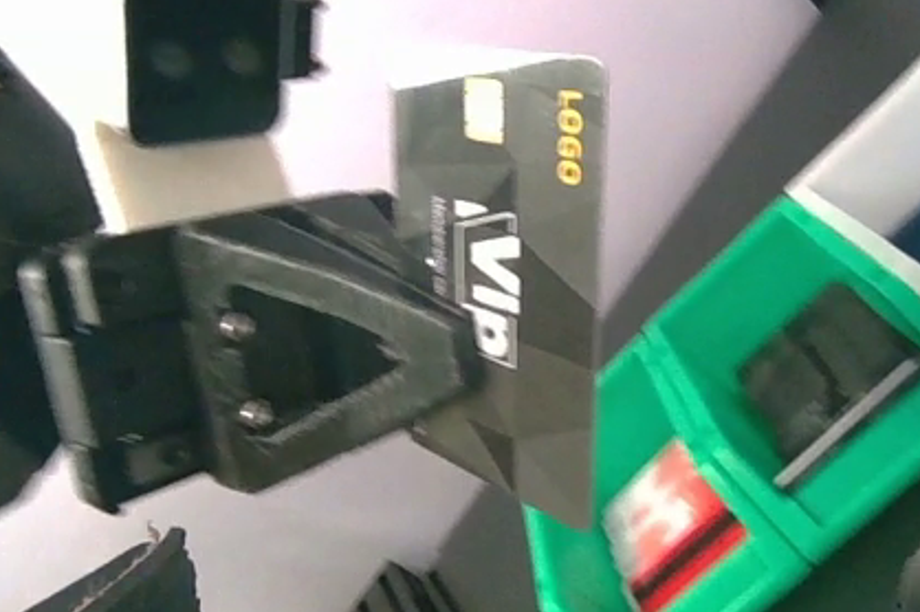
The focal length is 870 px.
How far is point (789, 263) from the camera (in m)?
0.524
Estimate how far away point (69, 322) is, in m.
0.198
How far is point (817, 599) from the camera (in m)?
0.415
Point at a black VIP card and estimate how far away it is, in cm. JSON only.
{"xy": [498, 139], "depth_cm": 15.3}
